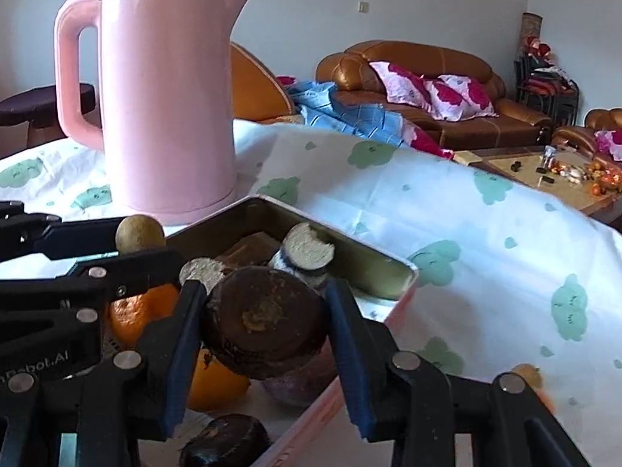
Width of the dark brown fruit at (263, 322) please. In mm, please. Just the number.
37
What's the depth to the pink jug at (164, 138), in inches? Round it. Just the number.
12
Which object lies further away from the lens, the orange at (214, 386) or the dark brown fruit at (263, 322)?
orange
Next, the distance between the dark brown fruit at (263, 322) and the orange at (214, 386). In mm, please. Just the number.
89
